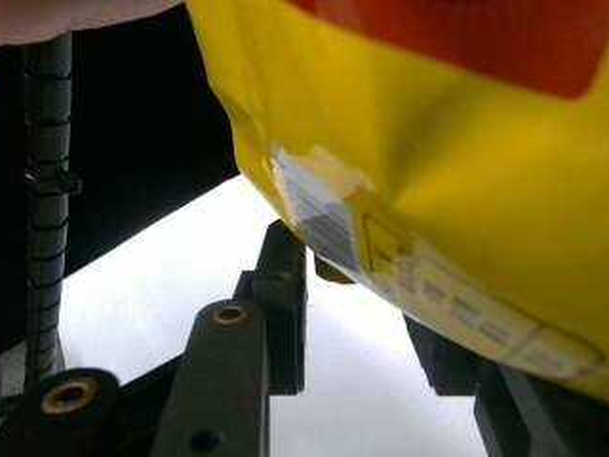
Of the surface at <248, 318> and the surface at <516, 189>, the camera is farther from the surface at <248, 318>.
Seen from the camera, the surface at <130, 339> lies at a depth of 0.295 m.
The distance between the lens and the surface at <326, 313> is 0.263 m.
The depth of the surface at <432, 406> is 0.203 m.
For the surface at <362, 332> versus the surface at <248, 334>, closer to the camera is the surface at <248, 334>.
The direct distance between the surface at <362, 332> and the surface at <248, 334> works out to 0.187 m.
